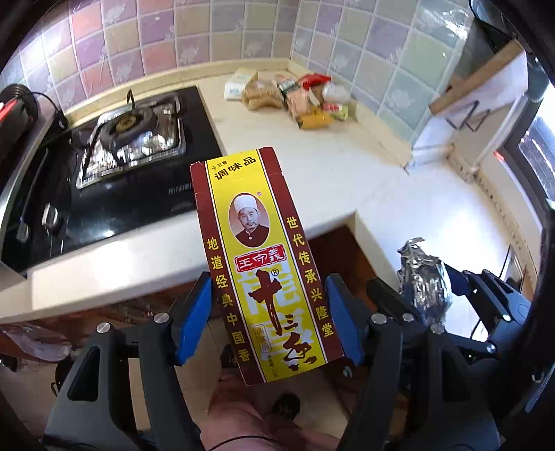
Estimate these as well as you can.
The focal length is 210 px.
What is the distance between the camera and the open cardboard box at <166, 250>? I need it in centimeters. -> not in the image
Give the depth of pixel <178, 239> relative to the camera. I need it in centimeters. -> 26.2
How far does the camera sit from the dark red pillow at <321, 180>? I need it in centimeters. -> not in frame
What distance is the seasoning box from the camera at? I need it in centimeters. -> 11.4
